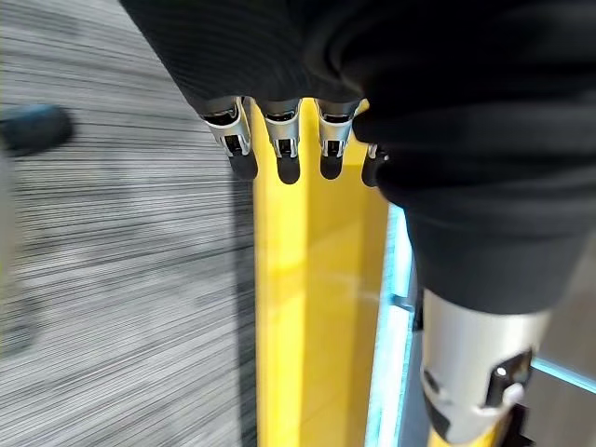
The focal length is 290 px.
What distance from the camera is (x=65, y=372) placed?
1.658 feet

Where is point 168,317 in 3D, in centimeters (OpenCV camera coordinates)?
(-28.8, 16.2, 61.6)

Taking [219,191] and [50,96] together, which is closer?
[50,96]

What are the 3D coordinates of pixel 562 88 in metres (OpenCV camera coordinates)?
(0.038, -0.023, 0.043)

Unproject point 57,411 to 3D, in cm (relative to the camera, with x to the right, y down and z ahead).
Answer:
(-42.9, 29.7, 50.3)

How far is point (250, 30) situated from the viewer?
0.063 meters

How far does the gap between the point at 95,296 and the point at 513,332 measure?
2.044 feet

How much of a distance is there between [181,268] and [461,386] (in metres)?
0.621

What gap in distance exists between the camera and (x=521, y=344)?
7.3 centimetres

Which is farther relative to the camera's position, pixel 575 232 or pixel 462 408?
pixel 462 408

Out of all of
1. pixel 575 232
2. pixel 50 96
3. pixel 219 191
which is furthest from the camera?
pixel 219 191

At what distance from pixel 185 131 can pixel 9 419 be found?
0.575 meters

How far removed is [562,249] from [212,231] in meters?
0.657

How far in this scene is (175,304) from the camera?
0.624m

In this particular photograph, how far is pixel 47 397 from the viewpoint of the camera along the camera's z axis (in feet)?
1.607

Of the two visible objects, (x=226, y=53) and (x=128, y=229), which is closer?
(x=226, y=53)

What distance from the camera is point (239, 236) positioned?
714 mm

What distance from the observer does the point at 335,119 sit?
14.2 centimetres

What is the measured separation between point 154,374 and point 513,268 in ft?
2.335

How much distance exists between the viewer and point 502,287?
6.4 centimetres

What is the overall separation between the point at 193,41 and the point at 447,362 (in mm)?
105

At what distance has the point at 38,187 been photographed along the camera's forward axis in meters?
0.453

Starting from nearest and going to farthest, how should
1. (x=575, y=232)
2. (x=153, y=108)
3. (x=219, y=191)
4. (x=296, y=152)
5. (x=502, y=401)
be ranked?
(x=575, y=232), (x=502, y=401), (x=296, y=152), (x=153, y=108), (x=219, y=191)
